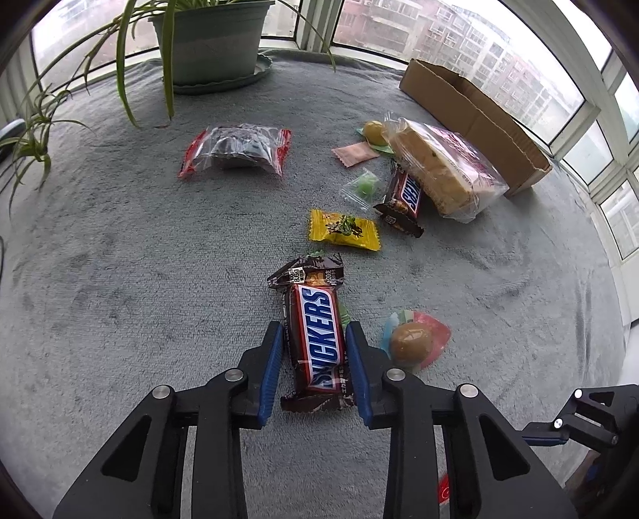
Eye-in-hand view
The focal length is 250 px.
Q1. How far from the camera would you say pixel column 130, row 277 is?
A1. about 5 in

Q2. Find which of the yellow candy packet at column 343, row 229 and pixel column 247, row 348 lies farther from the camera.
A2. the yellow candy packet at column 343, row 229

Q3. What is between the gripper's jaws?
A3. A Snickers bar in a brown wrapper is between the gripper's two jaws.

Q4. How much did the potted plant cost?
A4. The photo doesn't show what the plant cost, so I can't tell.

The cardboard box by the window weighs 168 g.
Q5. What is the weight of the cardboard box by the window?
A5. The cardboard box weighs 168 g.

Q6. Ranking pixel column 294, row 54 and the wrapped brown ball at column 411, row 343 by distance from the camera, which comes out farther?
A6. pixel column 294, row 54

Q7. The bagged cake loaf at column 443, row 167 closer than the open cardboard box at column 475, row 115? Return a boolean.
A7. true

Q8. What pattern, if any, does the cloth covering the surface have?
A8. Plain, with no printed pattern

